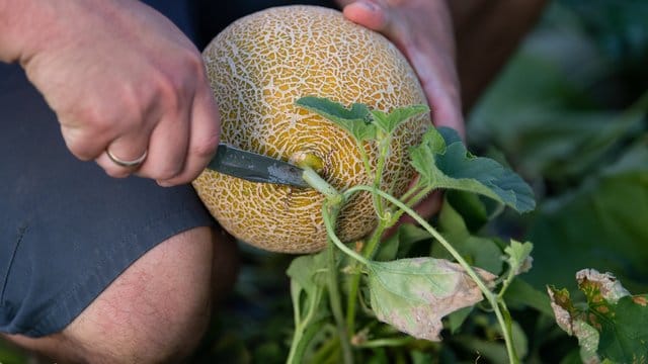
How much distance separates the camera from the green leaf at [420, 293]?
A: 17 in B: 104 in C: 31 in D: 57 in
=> C: 31 in
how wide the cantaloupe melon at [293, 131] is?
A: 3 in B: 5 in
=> B: 5 in
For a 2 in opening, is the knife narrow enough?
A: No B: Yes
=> B: Yes
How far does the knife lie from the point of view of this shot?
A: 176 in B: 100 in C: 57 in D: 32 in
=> D: 32 in
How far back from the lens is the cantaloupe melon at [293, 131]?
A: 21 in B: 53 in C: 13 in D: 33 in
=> D: 33 in
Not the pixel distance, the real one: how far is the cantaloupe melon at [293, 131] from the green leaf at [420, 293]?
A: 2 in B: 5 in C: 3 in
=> B: 5 in
